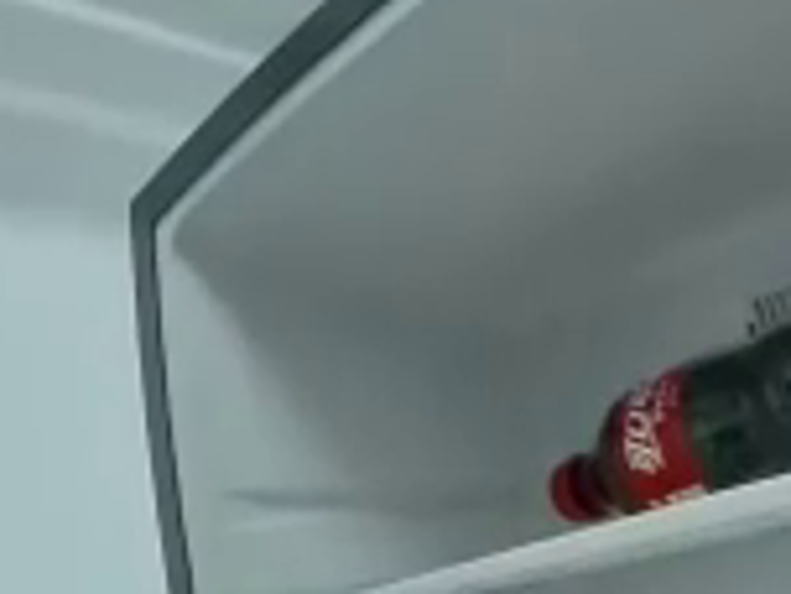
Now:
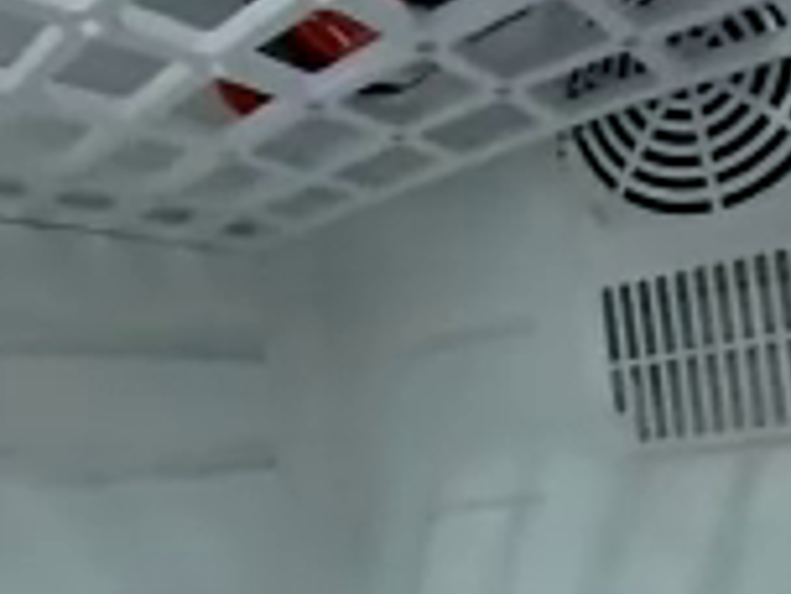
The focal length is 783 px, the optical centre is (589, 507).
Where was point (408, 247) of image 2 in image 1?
[666, 574]
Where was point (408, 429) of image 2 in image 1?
out of view
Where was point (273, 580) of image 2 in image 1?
out of view
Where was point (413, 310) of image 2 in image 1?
out of view
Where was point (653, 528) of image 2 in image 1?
out of view
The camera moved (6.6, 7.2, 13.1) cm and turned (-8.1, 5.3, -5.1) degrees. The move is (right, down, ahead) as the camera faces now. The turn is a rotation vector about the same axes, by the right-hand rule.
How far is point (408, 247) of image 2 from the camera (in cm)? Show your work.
In image 1: (666, 574)
Lens distortion: too large to triangulate
Estimated depth ≈ 26.8 cm
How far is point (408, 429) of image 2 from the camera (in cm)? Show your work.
In image 1: out of view, so can't triangulate
Estimated depth ≈ 27.6 cm
